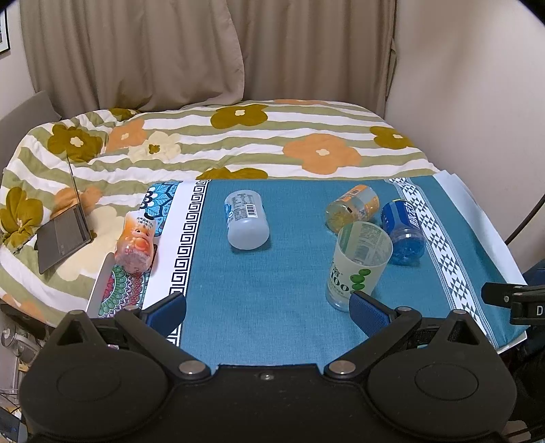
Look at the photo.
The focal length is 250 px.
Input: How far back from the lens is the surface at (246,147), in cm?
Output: Depth: 91.2 centimeters.
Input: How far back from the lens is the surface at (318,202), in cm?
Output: Depth: 44.8 centimeters.
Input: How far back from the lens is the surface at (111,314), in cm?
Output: Depth: 29.3 centimeters.
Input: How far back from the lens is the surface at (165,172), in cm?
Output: Depth: 83.3 centimeters.
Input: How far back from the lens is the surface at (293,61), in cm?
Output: Depth: 118.9 centimeters.
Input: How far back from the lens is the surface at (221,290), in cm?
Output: Depth: 33.5 centimeters.
